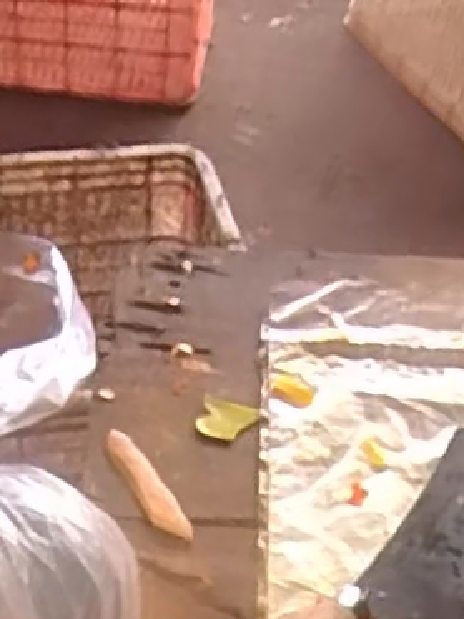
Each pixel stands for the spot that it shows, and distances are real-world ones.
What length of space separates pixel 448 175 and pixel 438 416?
0.969m

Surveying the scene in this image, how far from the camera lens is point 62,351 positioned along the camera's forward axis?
82.7cm

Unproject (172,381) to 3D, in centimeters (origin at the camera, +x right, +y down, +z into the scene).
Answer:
(-4.3, 5.1, 72.3)

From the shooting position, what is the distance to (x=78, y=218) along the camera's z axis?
1.096 m

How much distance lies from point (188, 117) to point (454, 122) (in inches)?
16.38

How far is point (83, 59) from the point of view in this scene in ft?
5.132

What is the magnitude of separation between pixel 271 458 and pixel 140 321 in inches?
6.13

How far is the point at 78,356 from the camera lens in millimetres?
826

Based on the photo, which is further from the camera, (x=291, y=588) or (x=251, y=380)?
(x=251, y=380)

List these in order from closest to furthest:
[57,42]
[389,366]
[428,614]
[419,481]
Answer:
1. [428,614]
2. [419,481]
3. [389,366]
4. [57,42]

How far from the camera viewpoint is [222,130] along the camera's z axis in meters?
1.614

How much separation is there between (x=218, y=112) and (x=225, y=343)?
0.940m

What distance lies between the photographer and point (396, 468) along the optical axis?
2.241 feet

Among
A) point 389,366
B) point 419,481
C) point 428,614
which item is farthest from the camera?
point 389,366

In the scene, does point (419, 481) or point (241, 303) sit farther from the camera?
point (241, 303)

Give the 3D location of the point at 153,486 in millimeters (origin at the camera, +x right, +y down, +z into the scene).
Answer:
(-50, 112, 654)

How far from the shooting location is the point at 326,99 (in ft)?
5.835

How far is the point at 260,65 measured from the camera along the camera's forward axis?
183.7 cm

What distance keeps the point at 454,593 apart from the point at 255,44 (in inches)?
55.09

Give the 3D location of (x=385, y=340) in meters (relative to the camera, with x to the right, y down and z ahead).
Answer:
(0.110, 0.022, 0.760)

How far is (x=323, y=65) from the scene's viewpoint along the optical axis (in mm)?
1802

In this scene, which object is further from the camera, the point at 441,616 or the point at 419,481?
the point at 419,481

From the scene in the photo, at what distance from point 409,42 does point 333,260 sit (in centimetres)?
102.0
